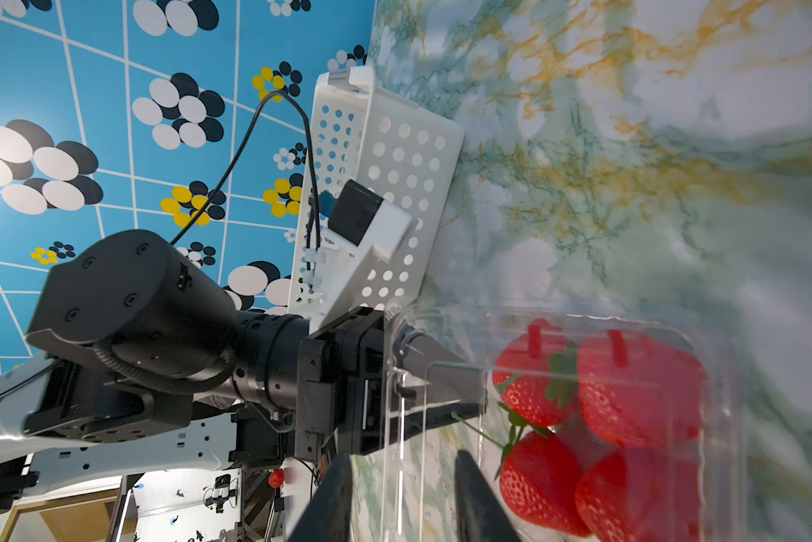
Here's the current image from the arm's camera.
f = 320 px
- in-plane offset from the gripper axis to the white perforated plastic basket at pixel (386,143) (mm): 6 left; 68 up
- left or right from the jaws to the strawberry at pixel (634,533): right
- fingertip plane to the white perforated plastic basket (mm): 185
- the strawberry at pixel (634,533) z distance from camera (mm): 108
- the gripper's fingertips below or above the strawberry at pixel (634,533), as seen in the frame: above
